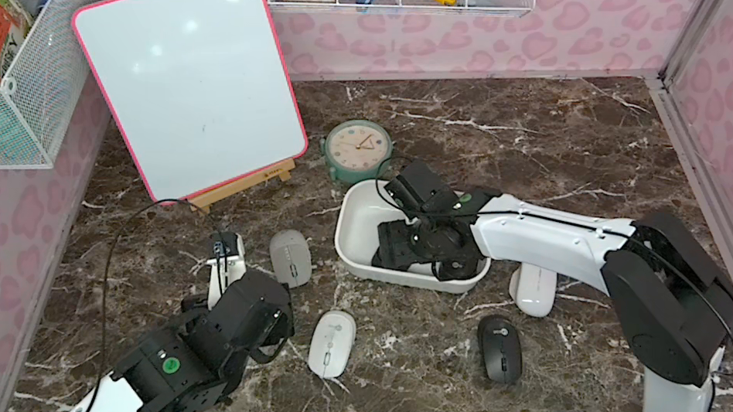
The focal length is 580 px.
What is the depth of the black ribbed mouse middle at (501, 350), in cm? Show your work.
Physical size ≈ 9.8 cm
Endpoints: (501, 315), (501, 384)
Size in pixels = 384 − 315 = 69 px
Depth = focal length × physical size ÷ size in pixels = 580 × 9.8 ÷ 69 = 82.4 cm
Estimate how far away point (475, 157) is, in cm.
109.8
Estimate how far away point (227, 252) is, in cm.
68.9
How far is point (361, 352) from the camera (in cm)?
86.9
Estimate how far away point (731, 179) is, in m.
1.09
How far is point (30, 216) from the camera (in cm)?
98.3
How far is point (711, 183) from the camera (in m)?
1.11
